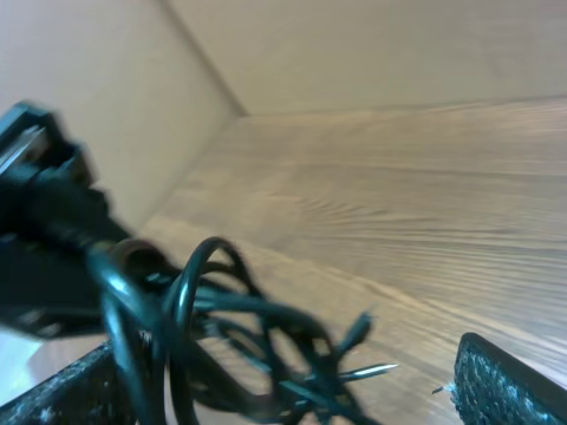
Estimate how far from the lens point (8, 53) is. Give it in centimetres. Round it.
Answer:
80 centimetres.
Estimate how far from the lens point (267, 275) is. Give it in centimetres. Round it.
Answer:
64 centimetres.
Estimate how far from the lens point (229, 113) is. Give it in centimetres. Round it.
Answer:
114 centimetres.
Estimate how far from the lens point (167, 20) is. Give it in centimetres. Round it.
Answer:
98 centimetres.
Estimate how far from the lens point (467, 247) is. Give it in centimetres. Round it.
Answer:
47 centimetres.
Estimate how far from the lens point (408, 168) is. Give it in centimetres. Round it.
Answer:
62 centimetres.
